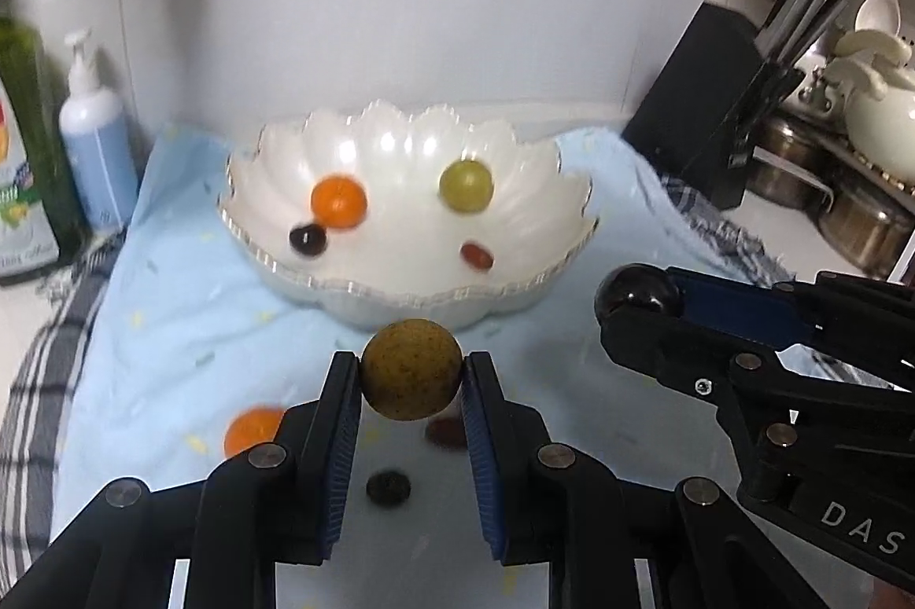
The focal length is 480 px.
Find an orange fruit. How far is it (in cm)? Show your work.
Position in the image: (339, 203)
Edges: (311, 201), (367, 201)
Size in pixels = 367 - 311 = 56 px
Actual size ≈ 4.5 cm
Distance = focal length × actual size / size in pixels = 480 × 4.5 / 56 = 38.6 cm
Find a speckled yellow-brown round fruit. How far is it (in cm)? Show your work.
Position in the image: (414, 359)
Edges: (411, 319), (411, 420)
Size in pixels = 420 - 319 = 101 px
Actual size ≈ 2.5 cm
Distance = focal length × actual size / size in pixels = 480 × 2.5 / 101 = 11.9 cm
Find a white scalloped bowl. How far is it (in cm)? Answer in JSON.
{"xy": [396, 266], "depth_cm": 37.0}
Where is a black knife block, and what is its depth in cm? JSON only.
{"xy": [689, 114], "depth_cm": 47.7}
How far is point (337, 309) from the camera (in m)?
0.282
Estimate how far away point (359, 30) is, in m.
0.432
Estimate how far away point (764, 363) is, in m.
0.091
